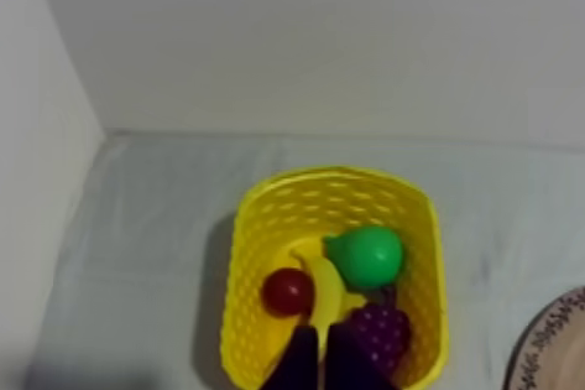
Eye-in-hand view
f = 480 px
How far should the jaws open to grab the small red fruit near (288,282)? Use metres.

0.051

